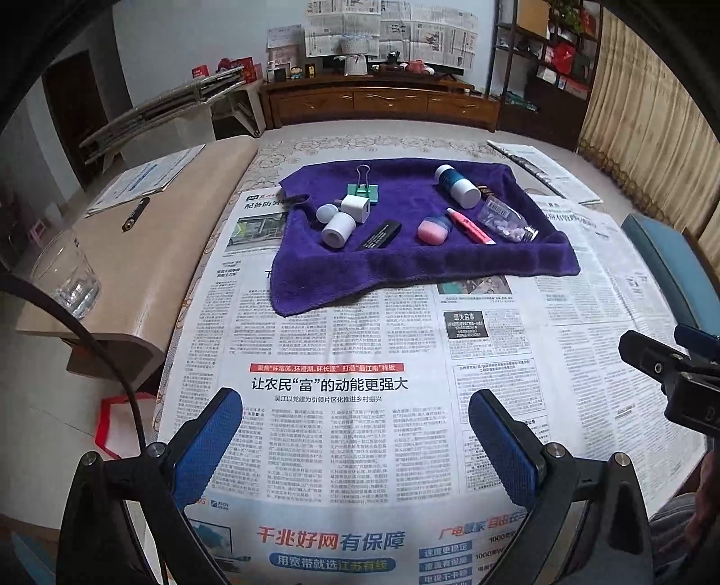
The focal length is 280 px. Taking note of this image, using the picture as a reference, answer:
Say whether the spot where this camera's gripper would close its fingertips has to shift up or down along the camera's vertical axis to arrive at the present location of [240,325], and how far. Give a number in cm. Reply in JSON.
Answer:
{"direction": "up", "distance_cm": 2.3}

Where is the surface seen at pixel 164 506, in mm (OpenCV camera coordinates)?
(-46, 47, 42)

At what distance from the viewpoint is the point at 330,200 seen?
35.9 cm

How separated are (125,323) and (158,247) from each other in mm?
111

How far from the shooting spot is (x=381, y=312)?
261 millimetres

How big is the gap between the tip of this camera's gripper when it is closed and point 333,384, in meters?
0.098

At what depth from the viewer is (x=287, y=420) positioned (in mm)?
207

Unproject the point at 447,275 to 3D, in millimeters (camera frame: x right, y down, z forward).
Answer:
(96, -40, 275)

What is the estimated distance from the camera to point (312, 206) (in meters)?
0.305

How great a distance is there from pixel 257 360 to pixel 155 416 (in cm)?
12.4

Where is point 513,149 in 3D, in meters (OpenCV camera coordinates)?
(0.400, -0.414, 0.524)

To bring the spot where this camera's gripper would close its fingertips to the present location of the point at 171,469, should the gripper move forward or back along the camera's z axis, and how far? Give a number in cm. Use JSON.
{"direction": "back", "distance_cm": 7.4}

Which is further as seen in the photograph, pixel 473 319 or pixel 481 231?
pixel 481 231

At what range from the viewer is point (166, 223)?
299 millimetres

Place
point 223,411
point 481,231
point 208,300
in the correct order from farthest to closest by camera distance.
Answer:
point 481,231, point 208,300, point 223,411

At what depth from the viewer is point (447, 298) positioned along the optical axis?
26.9cm

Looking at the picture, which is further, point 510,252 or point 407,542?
point 510,252

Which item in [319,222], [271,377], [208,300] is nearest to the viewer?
[271,377]

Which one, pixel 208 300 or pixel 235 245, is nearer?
pixel 208 300

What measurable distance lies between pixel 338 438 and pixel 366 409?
3.3cm

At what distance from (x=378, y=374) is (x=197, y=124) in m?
1.566

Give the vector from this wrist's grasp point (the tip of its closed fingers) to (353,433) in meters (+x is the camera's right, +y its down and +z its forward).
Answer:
(-0.001, 0.058, 0.071)

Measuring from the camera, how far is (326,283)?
0.851 feet

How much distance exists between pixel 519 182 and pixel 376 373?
469mm

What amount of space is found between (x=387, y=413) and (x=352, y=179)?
0.329m

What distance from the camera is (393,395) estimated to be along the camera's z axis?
217 millimetres

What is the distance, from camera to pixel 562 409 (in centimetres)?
19.7
